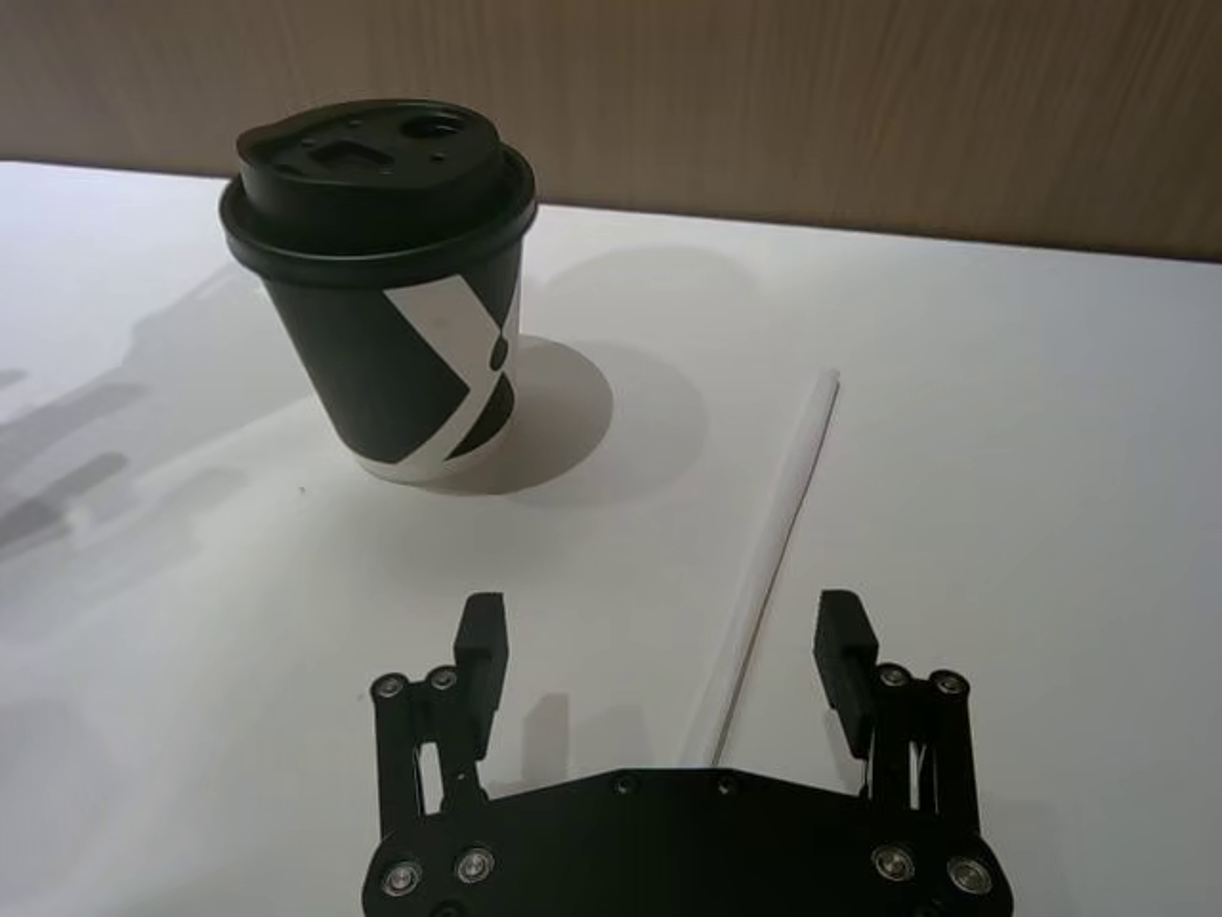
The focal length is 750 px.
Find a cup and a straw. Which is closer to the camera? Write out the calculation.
Cup: at (342, 354), depth ~ 20.2 cm
Straw: at (768, 553), depth ~ 23.1 cm
Comparison: 20.2 < 23.1
Closer to the camera: cup
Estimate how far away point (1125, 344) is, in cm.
31.6
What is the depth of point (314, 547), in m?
0.228
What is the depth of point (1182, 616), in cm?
21.9
